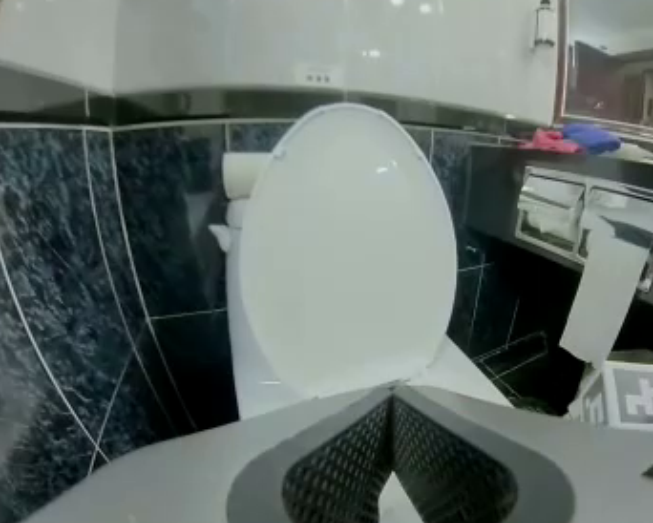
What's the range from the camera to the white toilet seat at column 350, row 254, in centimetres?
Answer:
43.2 centimetres
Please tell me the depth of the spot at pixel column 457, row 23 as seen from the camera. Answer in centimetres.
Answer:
51.9 centimetres
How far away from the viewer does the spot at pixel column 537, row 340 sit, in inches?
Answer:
40.5 inches
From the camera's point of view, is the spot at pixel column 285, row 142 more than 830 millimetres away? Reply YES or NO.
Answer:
NO
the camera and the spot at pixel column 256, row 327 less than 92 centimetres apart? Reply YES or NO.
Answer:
YES
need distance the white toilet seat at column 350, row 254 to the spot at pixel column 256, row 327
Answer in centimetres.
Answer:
16.9 centimetres
